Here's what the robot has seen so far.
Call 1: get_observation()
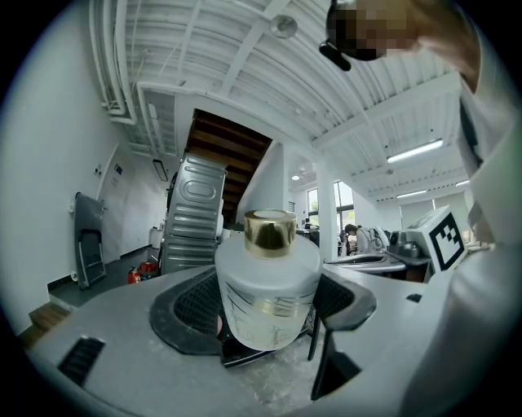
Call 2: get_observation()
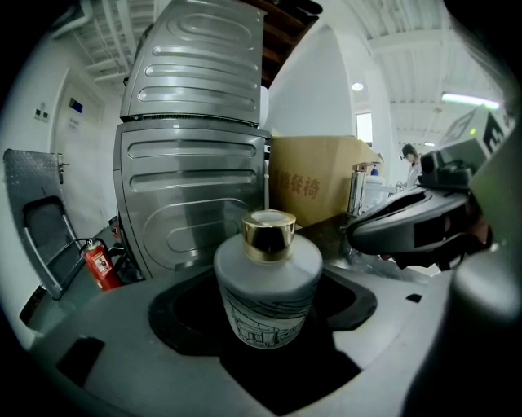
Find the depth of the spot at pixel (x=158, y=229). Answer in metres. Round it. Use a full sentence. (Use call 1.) The image puts the spot at pixel (x=158, y=229) at a depth of 4.0 m.
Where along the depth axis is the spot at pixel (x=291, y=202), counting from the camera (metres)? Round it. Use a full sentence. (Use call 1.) The spot at pixel (x=291, y=202) has a depth from the camera of 5.5 m.
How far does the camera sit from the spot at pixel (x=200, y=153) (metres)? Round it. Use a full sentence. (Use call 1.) From the lens, the spot at pixel (x=200, y=153) is about 1.7 m away.
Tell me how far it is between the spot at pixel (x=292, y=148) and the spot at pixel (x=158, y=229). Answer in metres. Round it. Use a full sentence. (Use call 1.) From the spot at pixel (x=292, y=148) to the spot at pixel (x=158, y=229) it is 5.4 m.
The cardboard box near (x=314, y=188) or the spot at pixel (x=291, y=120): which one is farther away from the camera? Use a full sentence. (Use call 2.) Of the cardboard box near (x=314, y=188) and the spot at pixel (x=291, y=120), the one sitting further away is the spot at pixel (x=291, y=120).
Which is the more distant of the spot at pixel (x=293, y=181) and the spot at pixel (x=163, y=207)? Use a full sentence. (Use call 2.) Measured from the camera, the farther of the spot at pixel (x=293, y=181) and the spot at pixel (x=163, y=207) is the spot at pixel (x=293, y=181).
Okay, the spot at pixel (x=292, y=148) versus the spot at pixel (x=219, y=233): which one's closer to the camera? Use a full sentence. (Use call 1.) Comparing the spot at pixel (x=292, y=148) and the spot at pixel (x=219, y=233), the smaller distance from the camera belongs to the spot at pixel (x=219, y=233).
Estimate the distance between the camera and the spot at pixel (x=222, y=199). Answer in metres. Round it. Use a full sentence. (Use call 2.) Measured from the camera, the spot at pixel (x=222, y=199) is 0.4 m away.
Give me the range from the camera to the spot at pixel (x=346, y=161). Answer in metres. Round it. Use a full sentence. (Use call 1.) The distance between the lens and the spot at pixel (x=346, y=161) is 2.4 m.
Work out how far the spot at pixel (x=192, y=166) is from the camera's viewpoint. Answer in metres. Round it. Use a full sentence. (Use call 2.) Relative to the camera, the spot at pixel (x=192, y=166) sits at a depth of 0.3 m.
